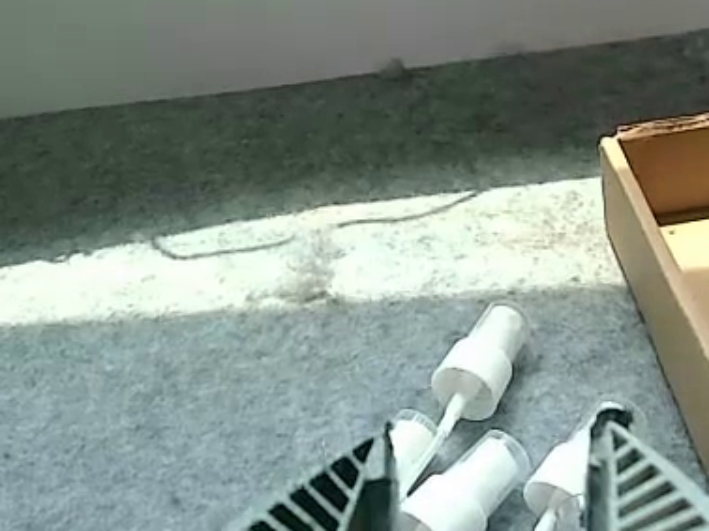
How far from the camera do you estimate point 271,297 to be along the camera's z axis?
34.2 centimetres

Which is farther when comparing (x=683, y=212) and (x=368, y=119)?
(x=368, y=119)

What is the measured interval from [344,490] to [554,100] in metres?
0.335

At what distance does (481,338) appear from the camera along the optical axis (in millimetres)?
276

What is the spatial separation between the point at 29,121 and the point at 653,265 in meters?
0.369

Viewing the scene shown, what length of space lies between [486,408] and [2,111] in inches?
14.20

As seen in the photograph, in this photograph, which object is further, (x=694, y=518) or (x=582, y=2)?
(x=582, y=2)

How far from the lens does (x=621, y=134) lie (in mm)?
315

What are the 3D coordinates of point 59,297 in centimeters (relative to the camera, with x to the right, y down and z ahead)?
(-12.4, 1.4, 36.8)

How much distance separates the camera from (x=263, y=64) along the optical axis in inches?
18.55

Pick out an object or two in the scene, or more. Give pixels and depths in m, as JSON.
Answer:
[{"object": "spray tops", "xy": [464, 503], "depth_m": 0.232}]

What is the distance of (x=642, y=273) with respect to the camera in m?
0.279

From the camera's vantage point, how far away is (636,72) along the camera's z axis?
0.422 meters

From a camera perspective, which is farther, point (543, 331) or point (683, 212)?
point (683, 212)

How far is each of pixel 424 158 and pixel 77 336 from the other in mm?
171

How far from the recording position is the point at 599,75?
425mm

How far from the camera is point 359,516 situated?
0.378 feet

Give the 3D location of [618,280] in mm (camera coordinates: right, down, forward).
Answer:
(99, 5, 312)
